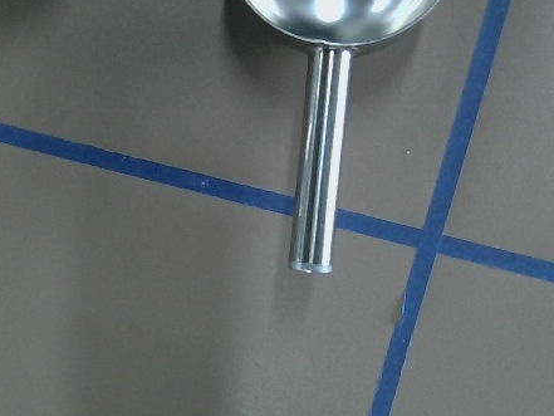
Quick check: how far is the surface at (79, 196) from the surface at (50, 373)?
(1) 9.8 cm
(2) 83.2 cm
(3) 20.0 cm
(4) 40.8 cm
1
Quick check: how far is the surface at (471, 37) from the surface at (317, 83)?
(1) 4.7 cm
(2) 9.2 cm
2
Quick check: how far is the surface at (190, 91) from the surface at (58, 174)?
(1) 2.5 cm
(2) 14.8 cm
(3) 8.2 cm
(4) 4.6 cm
3
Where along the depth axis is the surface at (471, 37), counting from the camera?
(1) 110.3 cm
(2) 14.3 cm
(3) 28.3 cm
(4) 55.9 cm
3
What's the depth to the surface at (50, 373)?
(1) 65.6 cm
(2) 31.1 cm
2
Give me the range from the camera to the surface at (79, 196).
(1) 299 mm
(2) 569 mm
1
